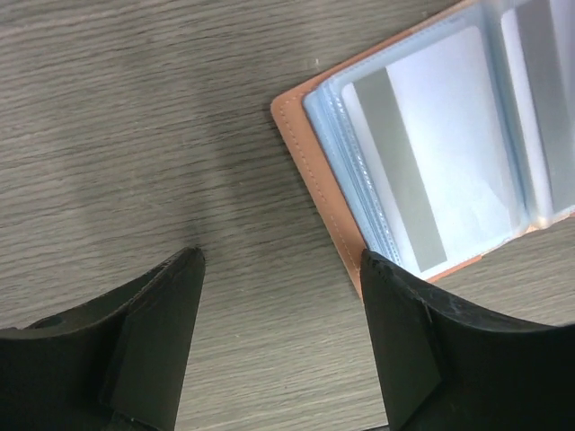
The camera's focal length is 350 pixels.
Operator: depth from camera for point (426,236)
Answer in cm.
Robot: 15.0
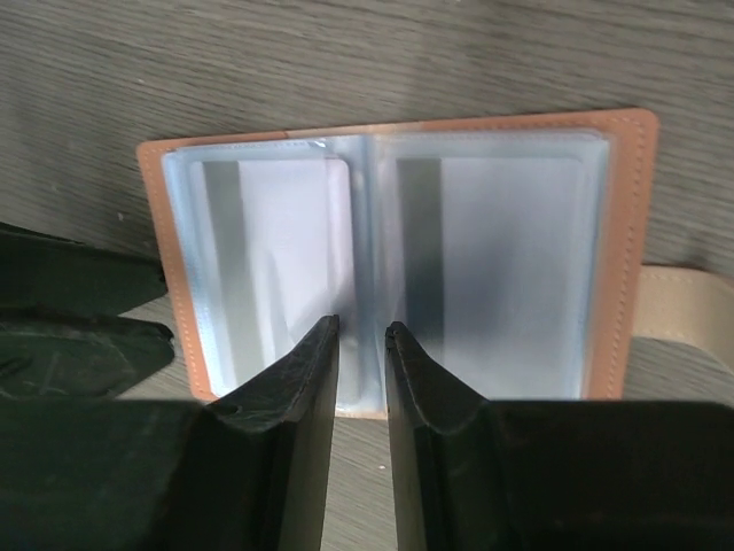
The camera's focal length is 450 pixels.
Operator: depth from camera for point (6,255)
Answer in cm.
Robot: 14.7
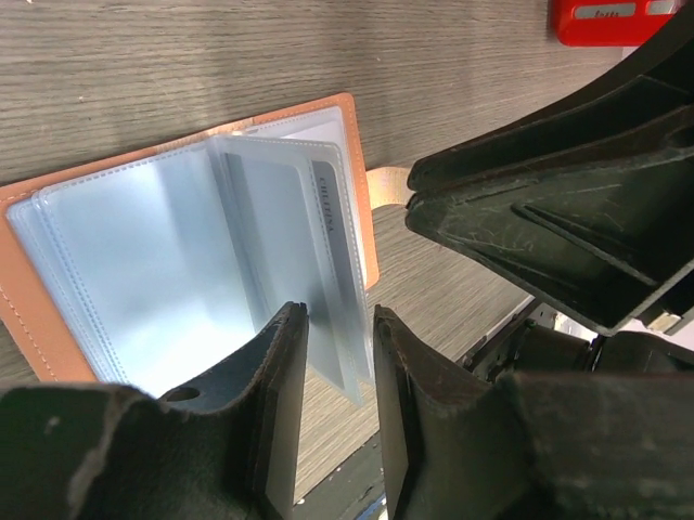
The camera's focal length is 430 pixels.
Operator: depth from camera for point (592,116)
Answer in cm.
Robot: 14.9
